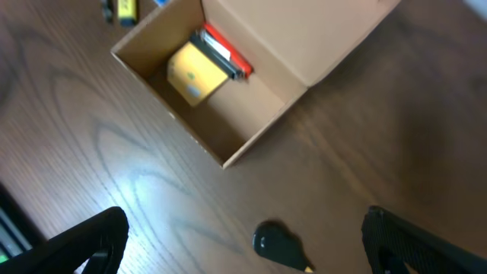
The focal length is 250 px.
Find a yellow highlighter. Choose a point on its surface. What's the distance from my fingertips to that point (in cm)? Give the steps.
Where the fingertips would meet: pixel (240, 226), depth ≈ 9.5 cm
Yellow highlighter: pixel (127, 18), depth ≈ 38.0 cm
Ahead = object depth − fingertip depth = 38.0 − 9.5 = 28.5 cm
Right of the fingertips ≈ -17.6 cm
Down from the fingertips ≈ -21.7 cm
Distance = √(ahead² + right² + down²) = √(28.5² + (-17.6)² + (-21.7)²) = 39.9 cm
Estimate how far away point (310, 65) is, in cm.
28.0
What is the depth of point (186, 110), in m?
0.374
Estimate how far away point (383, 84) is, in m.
0.382
